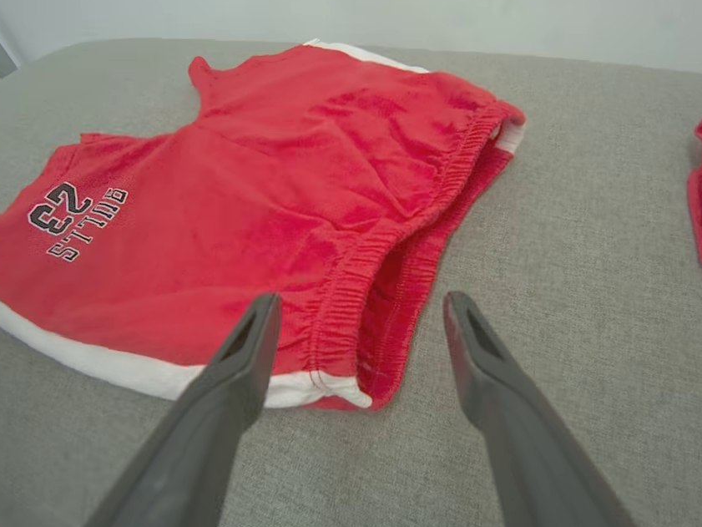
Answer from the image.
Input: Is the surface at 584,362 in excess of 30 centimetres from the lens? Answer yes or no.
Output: No
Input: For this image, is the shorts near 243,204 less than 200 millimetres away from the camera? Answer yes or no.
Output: No
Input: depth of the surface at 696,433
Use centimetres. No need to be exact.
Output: 15 centimetres
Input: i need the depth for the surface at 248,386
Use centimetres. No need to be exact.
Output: 8 centimetres
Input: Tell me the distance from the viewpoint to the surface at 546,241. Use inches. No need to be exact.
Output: 8 inches
